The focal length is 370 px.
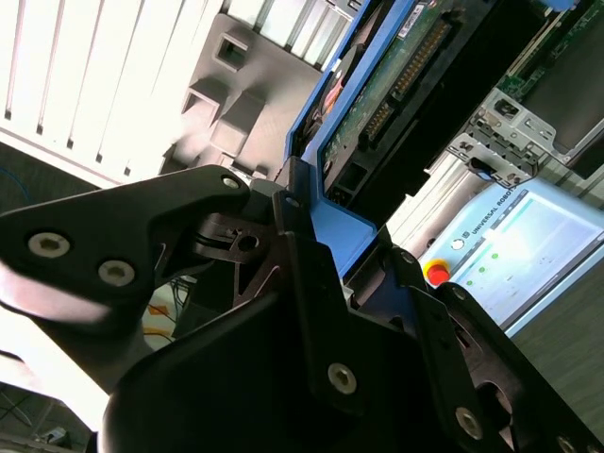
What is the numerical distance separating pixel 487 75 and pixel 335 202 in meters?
0.060

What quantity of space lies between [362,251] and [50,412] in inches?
105.97

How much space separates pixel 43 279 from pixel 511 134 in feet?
1.229

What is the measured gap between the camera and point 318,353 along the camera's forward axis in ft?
0.222

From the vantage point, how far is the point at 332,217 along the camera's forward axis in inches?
5.02

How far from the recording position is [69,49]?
0.434m

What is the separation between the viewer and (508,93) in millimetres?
423

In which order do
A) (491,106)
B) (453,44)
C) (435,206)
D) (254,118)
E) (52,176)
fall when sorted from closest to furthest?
1. (453,44)
2. (491,106)
3. (254,118)
4. (435,206)
5. (52,176)

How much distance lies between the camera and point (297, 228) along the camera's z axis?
105 millimetres

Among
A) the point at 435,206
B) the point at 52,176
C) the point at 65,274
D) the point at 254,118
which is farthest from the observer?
the point at 52,176

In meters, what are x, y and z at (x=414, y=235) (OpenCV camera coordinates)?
(0.168, 0.016, 0.551)

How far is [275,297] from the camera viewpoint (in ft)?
0.277

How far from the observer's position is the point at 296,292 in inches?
3.12

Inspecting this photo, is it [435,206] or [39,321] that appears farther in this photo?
[435,206]

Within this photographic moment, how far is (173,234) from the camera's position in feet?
0.303

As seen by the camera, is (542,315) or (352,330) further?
(542,315)

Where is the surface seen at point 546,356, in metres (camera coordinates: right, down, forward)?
(1.263, 0.677, 1.898)

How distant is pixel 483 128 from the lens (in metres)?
0.338

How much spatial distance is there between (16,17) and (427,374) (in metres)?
0.554

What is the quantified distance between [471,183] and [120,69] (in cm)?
46.8

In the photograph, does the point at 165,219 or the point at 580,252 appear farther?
the point at 580,252

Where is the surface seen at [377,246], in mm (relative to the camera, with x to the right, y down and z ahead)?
(28, 8, 135)

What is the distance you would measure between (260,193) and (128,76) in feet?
1.367
